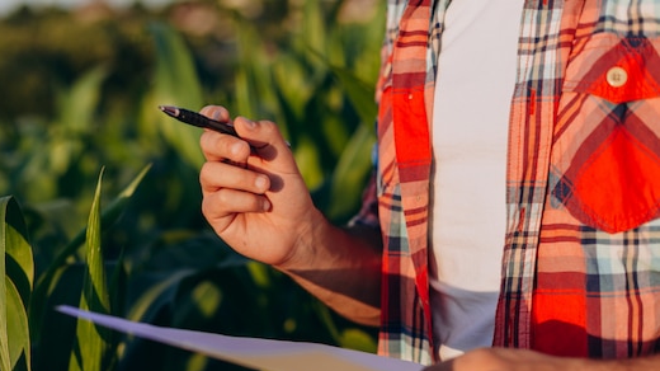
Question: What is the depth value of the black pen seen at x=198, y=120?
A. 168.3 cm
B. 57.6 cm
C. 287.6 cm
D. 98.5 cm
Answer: D

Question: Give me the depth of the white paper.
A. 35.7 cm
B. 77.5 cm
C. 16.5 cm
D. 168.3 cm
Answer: B

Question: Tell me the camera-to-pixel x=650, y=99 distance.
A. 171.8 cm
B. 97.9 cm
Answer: B

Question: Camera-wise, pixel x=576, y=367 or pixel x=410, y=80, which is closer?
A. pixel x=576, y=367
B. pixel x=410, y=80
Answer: A

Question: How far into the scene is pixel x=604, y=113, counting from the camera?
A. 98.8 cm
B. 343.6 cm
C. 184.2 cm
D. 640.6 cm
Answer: A

